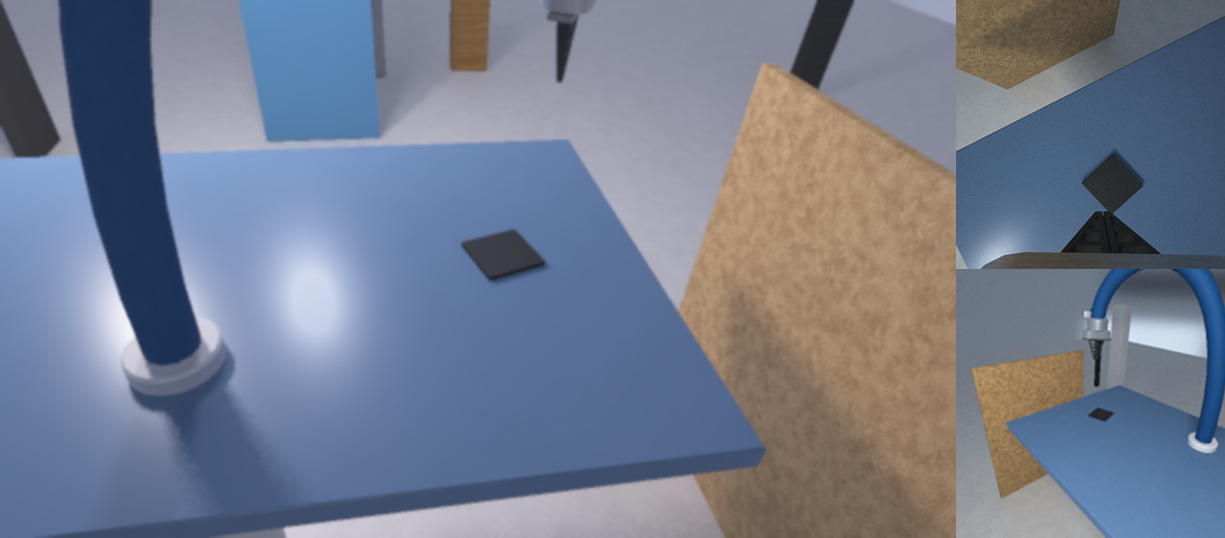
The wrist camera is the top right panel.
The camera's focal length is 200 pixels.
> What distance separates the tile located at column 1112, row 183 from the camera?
35.7 centimetres.
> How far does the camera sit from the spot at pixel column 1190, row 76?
35.2 centimetres.
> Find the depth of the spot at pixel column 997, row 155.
36.8 centimetres.
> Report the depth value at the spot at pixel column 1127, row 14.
106.1 centimetres.
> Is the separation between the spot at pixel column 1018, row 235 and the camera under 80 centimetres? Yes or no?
Yes.
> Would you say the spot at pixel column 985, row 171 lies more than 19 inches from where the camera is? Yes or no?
No.
